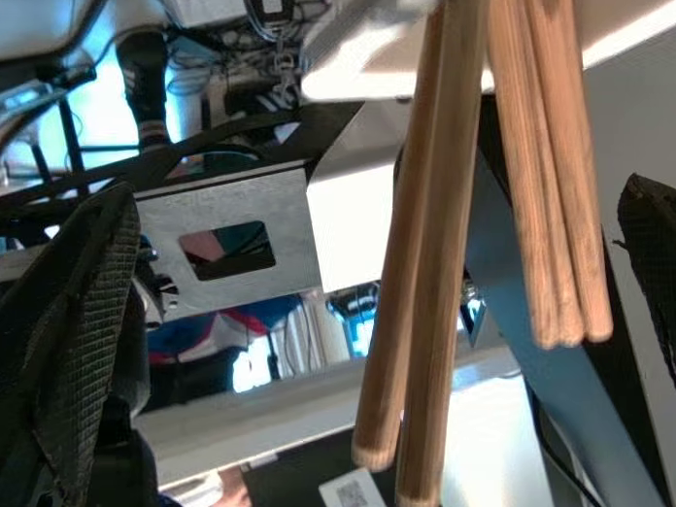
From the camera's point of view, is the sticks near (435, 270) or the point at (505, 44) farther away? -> the point at (505, 44)
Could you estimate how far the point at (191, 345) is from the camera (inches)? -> approx. 57.5 in
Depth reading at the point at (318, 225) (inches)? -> approx. 14.8 in
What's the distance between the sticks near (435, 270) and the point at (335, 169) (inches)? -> approx. 10.1 in
